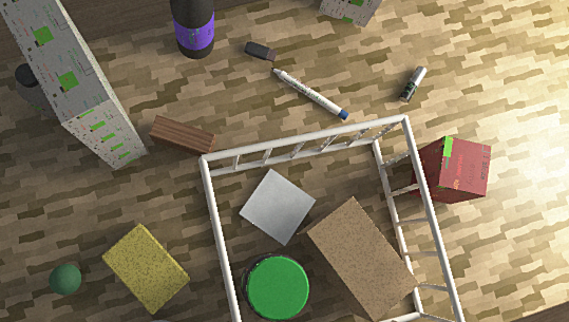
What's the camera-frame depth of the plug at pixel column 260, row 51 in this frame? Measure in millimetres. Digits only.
835
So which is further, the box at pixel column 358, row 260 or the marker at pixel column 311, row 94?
marker
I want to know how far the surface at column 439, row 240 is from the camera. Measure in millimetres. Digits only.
673
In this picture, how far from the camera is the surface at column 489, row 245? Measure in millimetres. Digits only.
837
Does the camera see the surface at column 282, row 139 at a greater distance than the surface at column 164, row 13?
no
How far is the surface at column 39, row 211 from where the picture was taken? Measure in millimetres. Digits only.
756
